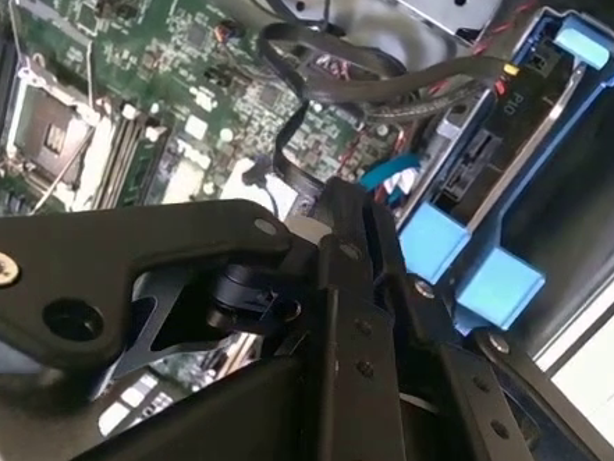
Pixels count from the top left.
Prompt: Tell me how far into the scene the board at (x=174, y=60) sits, measured from the camera. In centimeters, please. Number only.
Response: 35.9

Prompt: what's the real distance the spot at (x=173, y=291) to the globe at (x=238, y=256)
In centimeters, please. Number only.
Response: no globe in this image

Prompt: Where in the image can you see the disk?
Response: (x=486, y=169)

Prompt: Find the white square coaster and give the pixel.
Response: no white square coaster visible

Prompt: Does the spot at (x=96, y=364) or the spot at (x=557, y=202) sit farther from the camera?
Response: spot at (x=557, y=202)

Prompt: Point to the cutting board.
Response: not in frame

Prompt: Length of the straight line joining the spot at (x=387, y=368) and the spot at (x=432, y=49) (centimeters)? Number only.
Response: 26.4

